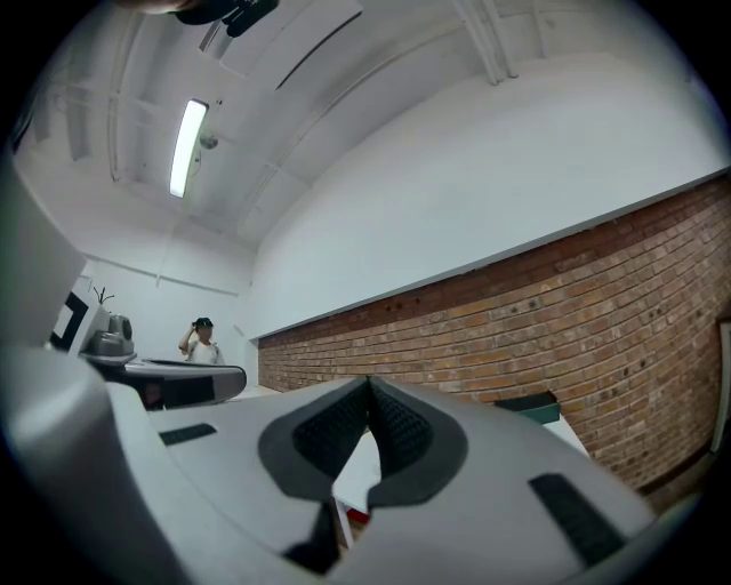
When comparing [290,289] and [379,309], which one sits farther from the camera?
[290,289]

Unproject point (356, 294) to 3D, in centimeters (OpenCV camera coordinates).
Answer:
(-6.3, 1.3, 105.4)

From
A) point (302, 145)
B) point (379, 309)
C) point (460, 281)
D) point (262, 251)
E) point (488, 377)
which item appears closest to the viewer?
point (488, 377)

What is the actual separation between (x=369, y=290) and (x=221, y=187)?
2.795 meters

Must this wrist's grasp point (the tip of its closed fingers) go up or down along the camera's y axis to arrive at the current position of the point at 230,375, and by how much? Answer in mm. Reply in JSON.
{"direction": "down", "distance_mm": 26}

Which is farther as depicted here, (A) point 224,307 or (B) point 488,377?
(A) point 224,307

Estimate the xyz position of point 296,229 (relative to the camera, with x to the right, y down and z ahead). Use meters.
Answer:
(-0.847, -0.754, 1.913)

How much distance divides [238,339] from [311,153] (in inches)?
111.25

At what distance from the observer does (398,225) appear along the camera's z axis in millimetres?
963

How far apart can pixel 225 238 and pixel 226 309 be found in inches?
53.86

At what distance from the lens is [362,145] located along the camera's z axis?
1.473 meters

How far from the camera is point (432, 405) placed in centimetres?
6.9

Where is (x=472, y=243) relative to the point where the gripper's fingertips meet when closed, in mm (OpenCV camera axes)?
(470, -266, 573)

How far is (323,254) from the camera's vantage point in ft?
4.551

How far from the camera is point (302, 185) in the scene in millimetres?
2021

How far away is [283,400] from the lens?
2.73 inches

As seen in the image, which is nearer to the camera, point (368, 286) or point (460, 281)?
point (460, 281)

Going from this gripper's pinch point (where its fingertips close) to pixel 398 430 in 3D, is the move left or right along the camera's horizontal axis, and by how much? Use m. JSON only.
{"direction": "right", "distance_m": 0.023}

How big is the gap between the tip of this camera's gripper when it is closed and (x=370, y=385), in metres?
0.012

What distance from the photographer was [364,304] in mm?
1080

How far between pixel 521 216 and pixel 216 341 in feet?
11.438

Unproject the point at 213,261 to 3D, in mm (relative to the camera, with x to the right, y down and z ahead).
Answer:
(-2652, -535, 2367)

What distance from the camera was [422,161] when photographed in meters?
0.950

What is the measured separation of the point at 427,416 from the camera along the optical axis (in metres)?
0.061

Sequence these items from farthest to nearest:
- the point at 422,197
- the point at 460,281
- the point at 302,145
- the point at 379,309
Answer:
the point at 302,145, the point at 379,309, the point at 422,197, the point at 460,281

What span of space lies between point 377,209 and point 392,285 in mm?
563

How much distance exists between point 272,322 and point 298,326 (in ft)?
1.281
